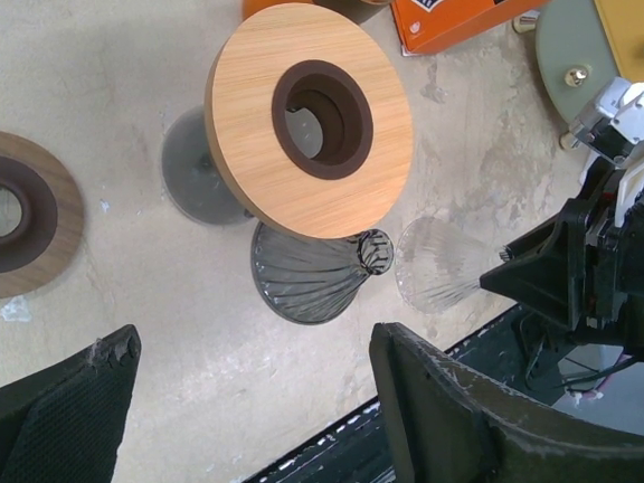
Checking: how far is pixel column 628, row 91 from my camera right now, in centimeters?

The depth is 27.8cm.

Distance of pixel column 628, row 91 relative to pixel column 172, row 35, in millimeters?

roughly 297mm

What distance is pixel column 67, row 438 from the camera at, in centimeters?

It's about 9.5cm away.

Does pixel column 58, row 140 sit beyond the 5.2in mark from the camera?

Yes

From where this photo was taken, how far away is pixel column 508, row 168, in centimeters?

The depth is 55.7cm.

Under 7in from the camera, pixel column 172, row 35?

No

